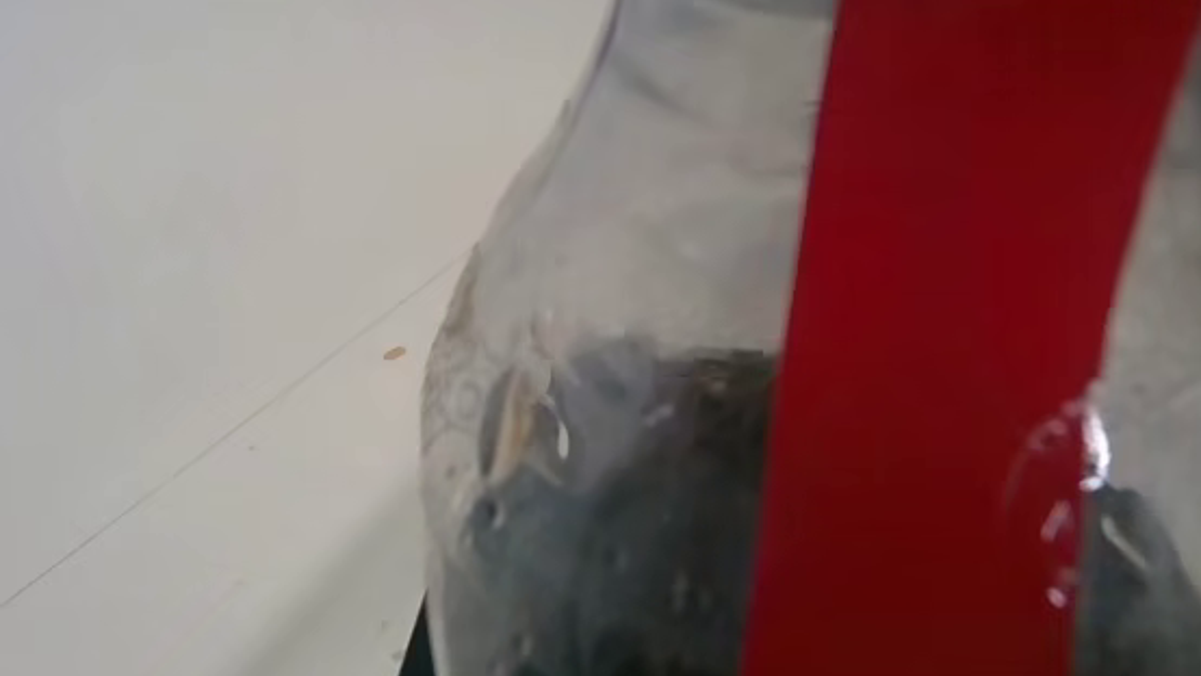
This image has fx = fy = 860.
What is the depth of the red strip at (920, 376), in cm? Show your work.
Actual span ≈ 2.8 cm
Endpoints: (785, 354), (1086, 405)
Span in the image = √((1086 − 785)² + (405 − 354)²) = 305 px
Distance from the camera = focal length × actual span / span in the image = 860 × 2.8 / 305 = 7.9 cm
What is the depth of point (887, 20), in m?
0.076
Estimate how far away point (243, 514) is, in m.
0.209
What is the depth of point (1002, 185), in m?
0.075
